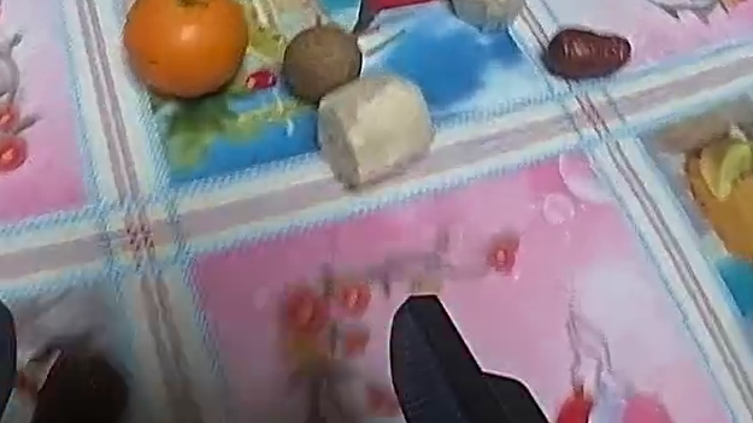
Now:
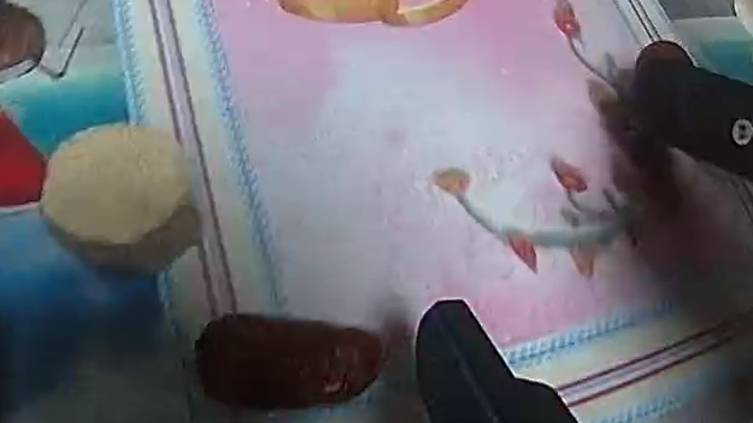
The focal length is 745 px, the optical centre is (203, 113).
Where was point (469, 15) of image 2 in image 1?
out of view
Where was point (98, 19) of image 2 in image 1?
out of view
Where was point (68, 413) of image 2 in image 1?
[494, 94]
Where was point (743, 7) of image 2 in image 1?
out of view
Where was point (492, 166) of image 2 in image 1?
out of view
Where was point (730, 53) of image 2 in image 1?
out of view
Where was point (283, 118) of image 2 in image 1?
out of view
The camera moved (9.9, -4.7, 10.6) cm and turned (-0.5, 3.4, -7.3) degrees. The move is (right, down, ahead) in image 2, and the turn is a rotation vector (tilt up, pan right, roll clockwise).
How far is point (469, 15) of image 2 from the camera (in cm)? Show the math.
Match in image 1: out of view, so can't triangulate
Depth ≈ 18.3 cm
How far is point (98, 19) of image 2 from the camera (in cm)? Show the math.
Match in image 1: out of view, so can't triangulate
Depth ≈ 16.7 cm
